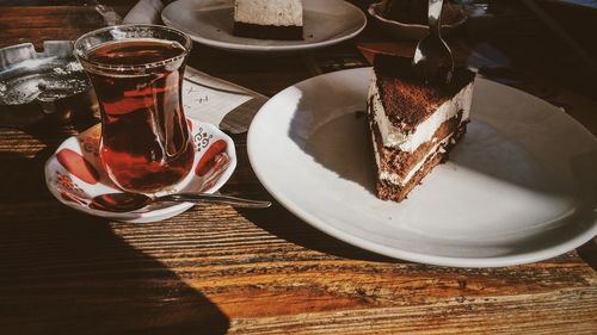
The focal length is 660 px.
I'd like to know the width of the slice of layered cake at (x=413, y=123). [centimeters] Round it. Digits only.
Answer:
7
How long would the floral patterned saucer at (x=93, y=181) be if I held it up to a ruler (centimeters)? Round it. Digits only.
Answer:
11
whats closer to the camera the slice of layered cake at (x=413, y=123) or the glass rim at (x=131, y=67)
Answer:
glass rim
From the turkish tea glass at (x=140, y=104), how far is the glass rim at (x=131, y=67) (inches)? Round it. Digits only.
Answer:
1
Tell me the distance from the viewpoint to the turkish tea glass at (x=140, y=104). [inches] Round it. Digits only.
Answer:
14
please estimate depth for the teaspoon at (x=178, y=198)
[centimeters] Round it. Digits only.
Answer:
35
